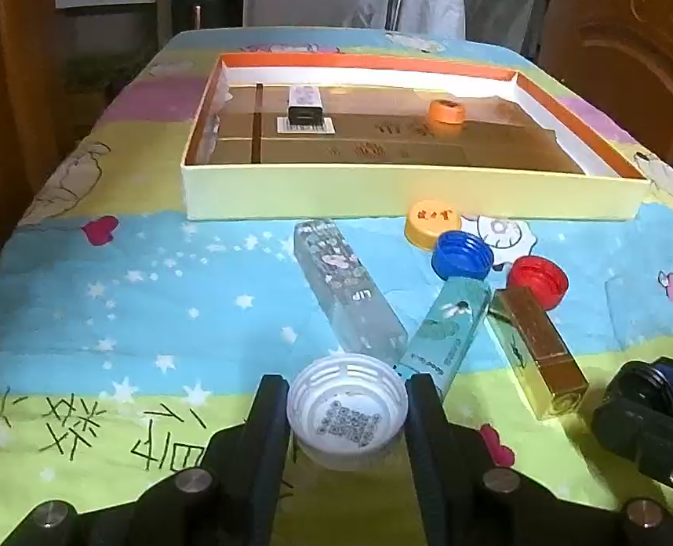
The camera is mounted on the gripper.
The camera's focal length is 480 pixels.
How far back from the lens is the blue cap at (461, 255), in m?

0.234

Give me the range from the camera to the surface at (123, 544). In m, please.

0.067

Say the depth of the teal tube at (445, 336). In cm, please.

18.8

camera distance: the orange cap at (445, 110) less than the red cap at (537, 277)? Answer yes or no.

no

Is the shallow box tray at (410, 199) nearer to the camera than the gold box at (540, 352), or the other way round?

gold box

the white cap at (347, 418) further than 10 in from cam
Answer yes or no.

no

